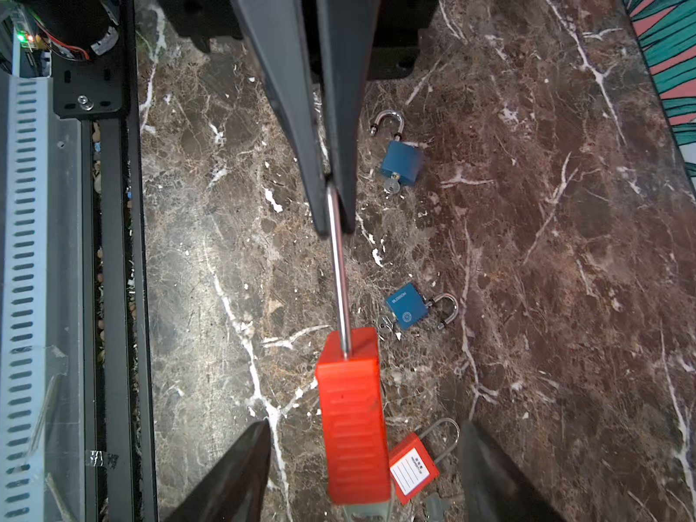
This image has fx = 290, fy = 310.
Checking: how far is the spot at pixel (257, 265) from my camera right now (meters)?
0.329 m.
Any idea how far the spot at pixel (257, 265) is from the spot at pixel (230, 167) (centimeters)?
11.4 cm.
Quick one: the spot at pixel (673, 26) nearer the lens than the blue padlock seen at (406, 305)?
No.
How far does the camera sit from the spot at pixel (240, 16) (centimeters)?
8.5 cm.
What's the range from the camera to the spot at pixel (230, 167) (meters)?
0.350 m.
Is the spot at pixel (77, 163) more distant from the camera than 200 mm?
Yes.
